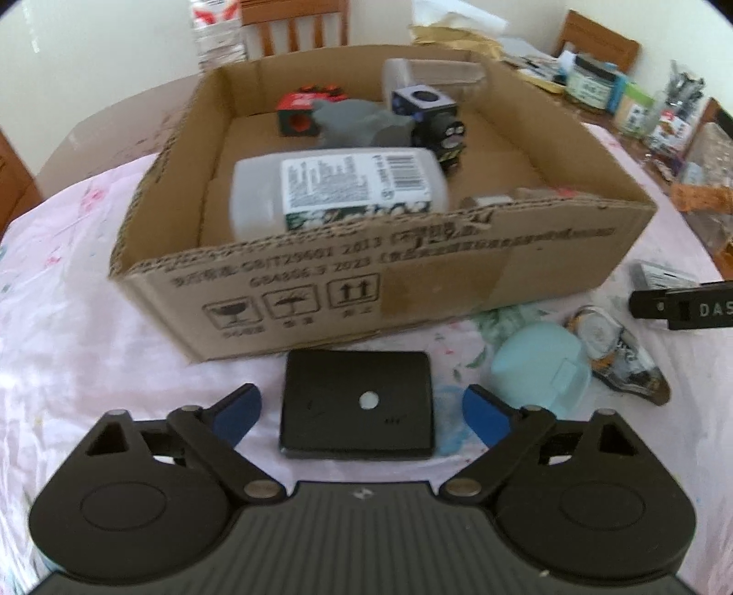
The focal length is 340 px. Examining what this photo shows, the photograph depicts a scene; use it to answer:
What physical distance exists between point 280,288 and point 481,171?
17.8cm

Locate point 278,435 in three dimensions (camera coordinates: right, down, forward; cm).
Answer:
(-3.8, 5.8, 14.3)

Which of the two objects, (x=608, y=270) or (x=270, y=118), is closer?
(x=608, y=270)

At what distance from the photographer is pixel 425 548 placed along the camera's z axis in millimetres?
44

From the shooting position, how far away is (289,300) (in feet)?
0.416

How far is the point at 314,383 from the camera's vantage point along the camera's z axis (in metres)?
0.149

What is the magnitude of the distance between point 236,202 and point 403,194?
0.201 feet

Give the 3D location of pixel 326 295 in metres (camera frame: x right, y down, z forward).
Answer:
(-0.014, -0.004, 0.129)

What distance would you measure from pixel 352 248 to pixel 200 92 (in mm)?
197

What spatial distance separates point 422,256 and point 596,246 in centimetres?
9.6

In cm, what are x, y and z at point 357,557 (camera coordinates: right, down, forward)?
(-0.1, 3.9, 4.2)

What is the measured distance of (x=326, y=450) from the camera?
13.3 cm

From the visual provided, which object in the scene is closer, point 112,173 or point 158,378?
point 158,378

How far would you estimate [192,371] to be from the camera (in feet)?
0.515

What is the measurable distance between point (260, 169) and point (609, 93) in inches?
20.76

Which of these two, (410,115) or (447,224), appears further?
(410,115)

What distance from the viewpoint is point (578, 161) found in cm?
17.5

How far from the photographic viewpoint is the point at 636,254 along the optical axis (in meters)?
0.205

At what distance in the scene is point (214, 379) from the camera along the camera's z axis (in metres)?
0.155

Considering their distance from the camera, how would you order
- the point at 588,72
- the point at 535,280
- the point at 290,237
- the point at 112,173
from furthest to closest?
the point at 588,72 > the point at 112,173 > the point at 535,280 > the point at 290,237

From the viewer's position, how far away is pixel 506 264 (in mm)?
136

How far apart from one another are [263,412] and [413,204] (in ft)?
0.366

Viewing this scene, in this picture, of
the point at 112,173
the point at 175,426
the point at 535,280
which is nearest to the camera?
the point at 175,426
